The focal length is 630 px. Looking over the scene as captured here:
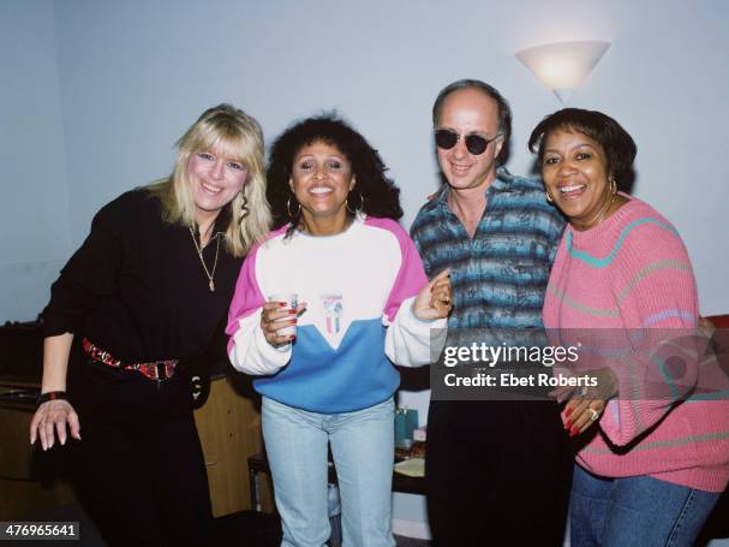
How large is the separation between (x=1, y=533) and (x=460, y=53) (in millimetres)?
3676

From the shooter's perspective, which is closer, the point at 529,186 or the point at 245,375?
the point at 529,186

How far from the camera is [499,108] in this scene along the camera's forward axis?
7.09 feet

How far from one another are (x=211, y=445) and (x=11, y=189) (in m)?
2.44

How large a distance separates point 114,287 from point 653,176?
246 centimetres

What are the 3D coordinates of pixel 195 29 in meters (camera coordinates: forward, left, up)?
(4.05, 1.09, 1.57)

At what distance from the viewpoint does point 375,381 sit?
2072 millimetres

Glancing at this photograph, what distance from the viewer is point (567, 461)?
1.97 m

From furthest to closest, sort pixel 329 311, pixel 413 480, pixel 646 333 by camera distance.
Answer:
pixel 413 480, pixel 329 311, pixel 646 333

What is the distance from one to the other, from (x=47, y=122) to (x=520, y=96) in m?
3.42

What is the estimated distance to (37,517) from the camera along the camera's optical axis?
3793mm

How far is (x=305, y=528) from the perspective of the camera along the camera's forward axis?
206 centimetres

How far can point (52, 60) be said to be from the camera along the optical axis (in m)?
4.61

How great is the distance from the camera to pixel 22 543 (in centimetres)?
355

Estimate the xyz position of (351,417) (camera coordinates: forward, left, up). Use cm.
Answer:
(207, 4, -48)

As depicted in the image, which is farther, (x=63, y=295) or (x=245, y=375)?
(x=245, y=375)

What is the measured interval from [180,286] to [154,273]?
0.11 meters

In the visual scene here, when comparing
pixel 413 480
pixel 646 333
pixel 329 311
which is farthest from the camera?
pixel 413 480

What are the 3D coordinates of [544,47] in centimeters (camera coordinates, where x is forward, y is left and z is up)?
(300, -86, 108)

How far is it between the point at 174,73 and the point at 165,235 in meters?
2.29

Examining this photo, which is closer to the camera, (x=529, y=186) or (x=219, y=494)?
(x=529, y=186)

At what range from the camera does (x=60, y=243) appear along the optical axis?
470 cm

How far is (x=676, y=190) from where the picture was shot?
9.78 ft
